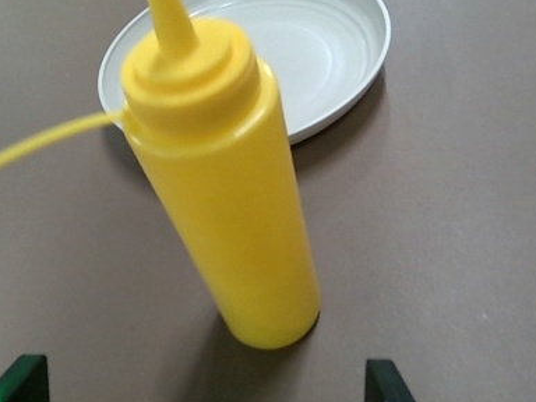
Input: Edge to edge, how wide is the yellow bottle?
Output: approximately 4.6 centimeters
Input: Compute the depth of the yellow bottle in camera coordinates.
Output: approximately 16.1 centimeters
